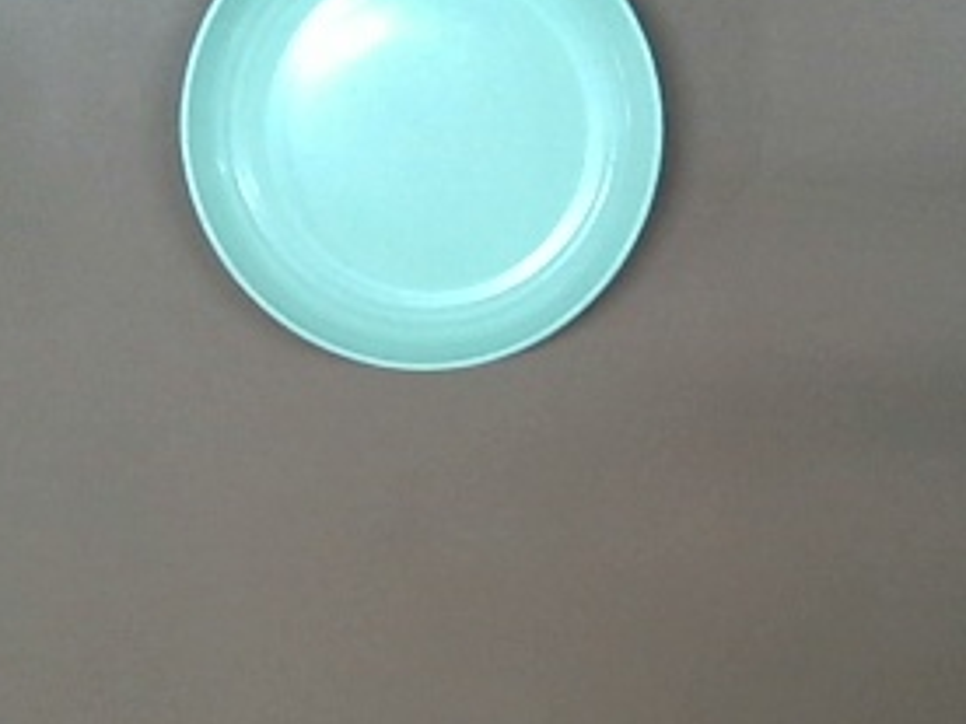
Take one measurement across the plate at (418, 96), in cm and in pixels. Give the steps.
Actual size ≈ 19.7 cm
Opposite edges: (183, 125), (659, 125)
Size in pixels = 659 - 183 = 476 px
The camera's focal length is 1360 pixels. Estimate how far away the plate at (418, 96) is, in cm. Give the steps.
Distance = focal length · actual size / size in pixels = 1360 · 19.7 / 476 = 56.3 cm
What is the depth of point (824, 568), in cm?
62.0
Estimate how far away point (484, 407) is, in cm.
60.8
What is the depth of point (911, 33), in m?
0.564
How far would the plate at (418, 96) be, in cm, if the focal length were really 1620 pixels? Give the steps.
Distance = focal length · actual size / size in pixels = 1620 · 19.7 / 476 = 67.0 cm
